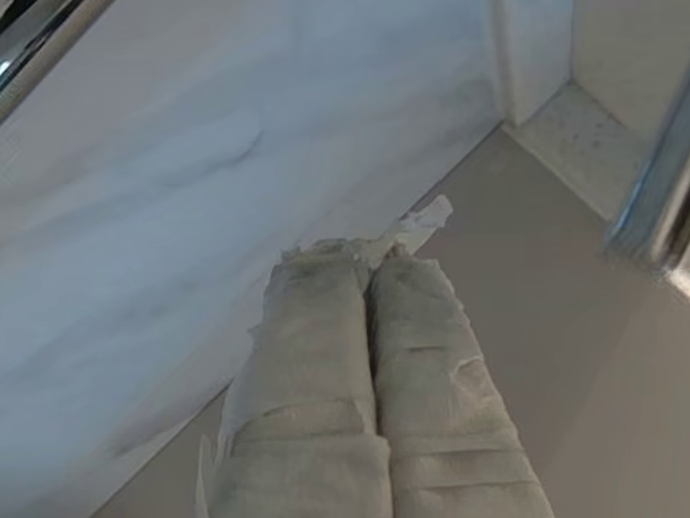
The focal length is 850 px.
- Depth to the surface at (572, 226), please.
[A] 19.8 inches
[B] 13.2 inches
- A
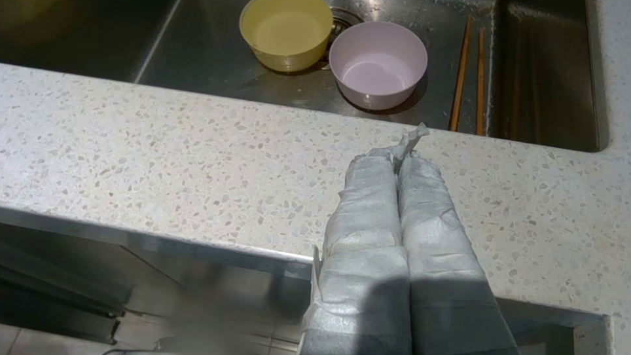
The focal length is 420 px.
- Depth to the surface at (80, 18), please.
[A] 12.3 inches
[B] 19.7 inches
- B
